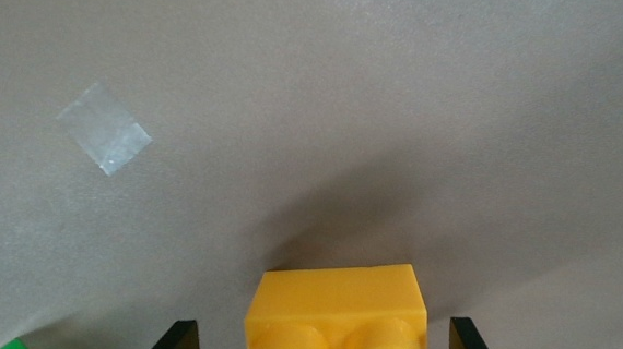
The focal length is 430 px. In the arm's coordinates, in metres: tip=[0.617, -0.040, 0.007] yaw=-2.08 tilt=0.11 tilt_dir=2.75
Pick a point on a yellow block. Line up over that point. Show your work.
Yellow block: at (333, 331)
Spot straight below the gripper: (326, 327)
Error right in the image ≈ 0.004 m
Error up in the image ≈ 0.010 m
Image right, in the arm's axes = (cos(yaw), sin(yaw)) = (cos(-2.08), sin(-2.08)) = (-0.487, -0.873)
Image up, in the arm's axes = (-sin(yaw), cos(yaw)) = (0.873, -0.487)
Move = error right × image right + error up × image up = 0.004 × (-0.487, -0.873) + 0.010 × (0.873, -0.487) = (0.007, -0.008) m
Goal = tip + move = (0.617, -0.040) + (0.007, -0.008) = (0.624, -0.048) m
Length of the move = √(0.007² + (-0.008)²) = 0.011 m
Lined up to begin with (within 0.02 m)? 0.011 < 0.02, so yes
